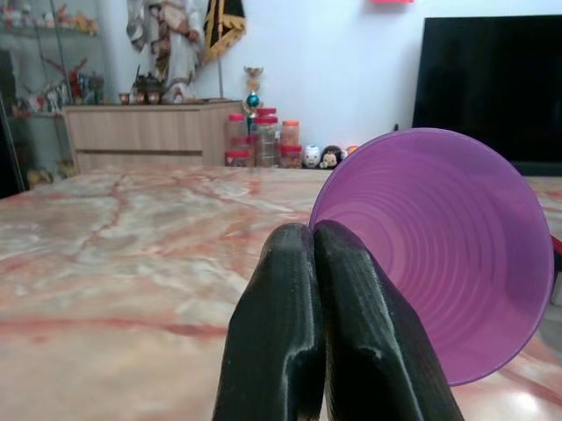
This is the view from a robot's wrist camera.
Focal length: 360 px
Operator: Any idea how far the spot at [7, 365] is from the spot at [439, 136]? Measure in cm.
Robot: 36.1 cm
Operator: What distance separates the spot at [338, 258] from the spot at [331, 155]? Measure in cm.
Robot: 171.0 cm
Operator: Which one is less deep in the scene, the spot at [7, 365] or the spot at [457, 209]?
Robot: the spot at [457, 209]
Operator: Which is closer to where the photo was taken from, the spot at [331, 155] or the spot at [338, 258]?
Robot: the spot at [338, 258]
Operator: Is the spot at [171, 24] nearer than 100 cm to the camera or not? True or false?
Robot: false
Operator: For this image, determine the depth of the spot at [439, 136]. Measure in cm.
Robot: 11.8 cm
